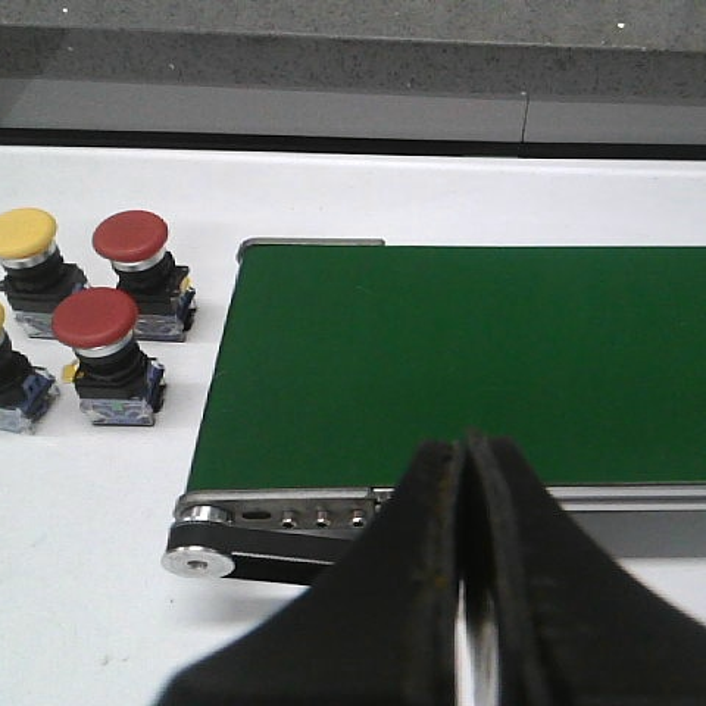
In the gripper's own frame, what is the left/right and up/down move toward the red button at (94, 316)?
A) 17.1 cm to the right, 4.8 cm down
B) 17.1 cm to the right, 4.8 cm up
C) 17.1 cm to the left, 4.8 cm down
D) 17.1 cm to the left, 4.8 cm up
C)
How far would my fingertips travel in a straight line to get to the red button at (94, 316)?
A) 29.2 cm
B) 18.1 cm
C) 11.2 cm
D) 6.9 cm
A)
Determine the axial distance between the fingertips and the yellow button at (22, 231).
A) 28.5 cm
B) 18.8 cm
A)
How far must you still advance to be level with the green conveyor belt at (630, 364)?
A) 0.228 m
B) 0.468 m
A)
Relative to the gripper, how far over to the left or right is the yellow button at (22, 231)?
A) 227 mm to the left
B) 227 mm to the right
A)
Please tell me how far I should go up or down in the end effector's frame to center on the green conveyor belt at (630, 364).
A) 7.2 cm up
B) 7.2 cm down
B)
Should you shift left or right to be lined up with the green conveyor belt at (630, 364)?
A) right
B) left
A)
